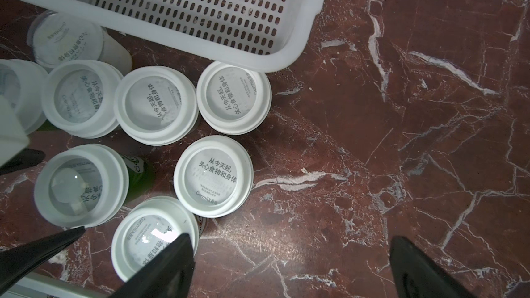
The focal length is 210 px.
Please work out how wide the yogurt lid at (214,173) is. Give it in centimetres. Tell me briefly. To fit around the yogurt lid at (214,173), the fingers should spread 6.8 cm.
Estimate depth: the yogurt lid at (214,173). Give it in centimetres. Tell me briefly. In this image, the depth of the yogurt lid at (214,173) is roughly 19.8 cm.
